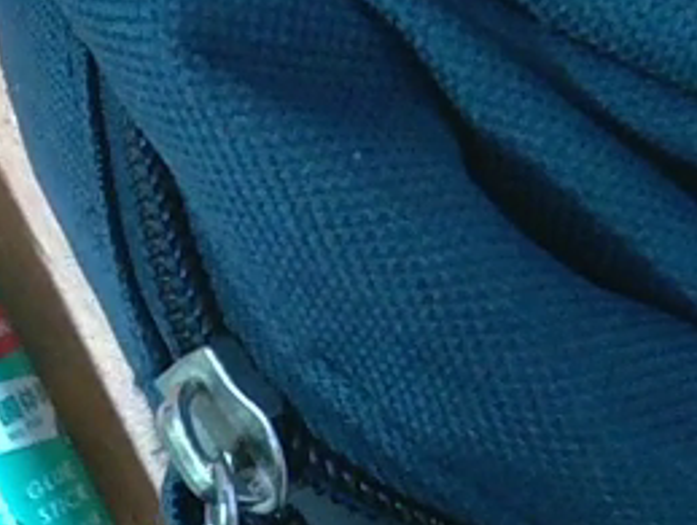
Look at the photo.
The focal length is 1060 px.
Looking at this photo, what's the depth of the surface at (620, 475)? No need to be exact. 9 centimetres.
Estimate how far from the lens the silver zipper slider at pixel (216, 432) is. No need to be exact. 8 centimetres.
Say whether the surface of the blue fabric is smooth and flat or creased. Creased, with deep folds
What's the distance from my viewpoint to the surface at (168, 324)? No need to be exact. 9 centimetres.
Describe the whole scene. A close-up view shows a dark blue fabric bag with a dark zipper and a shiny silver zipper slider near the bottom. At the lower left, part of a green glue stick is visible beside a light tan and brown surface.
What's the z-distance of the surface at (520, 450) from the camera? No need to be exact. 9 centimetres.
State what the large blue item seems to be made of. It seems to be made of a coarse woven fabric.
